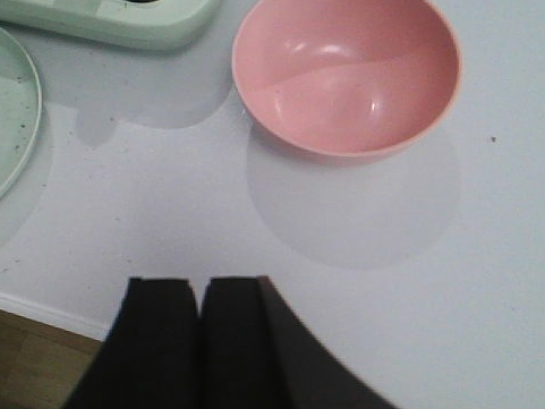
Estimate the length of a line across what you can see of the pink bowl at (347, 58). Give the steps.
Physical size ~ 13.2 cm
Edges: (247, 15), (443, 112)
Size in the image = sqrt((443 - 247)**2 + (112 - 15)**2) = 219 px
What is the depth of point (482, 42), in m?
0.402
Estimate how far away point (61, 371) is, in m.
1.117
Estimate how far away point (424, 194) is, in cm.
35.7
